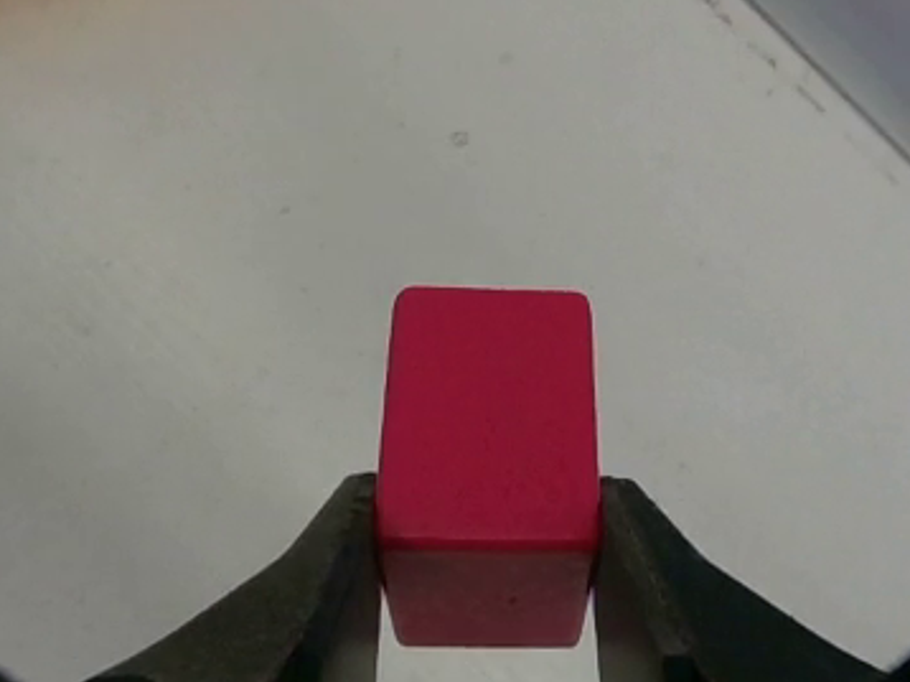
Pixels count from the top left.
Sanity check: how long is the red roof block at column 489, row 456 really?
about 2.1 in
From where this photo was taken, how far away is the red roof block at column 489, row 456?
about 5.2 in
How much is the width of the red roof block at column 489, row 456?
about 1.1 in
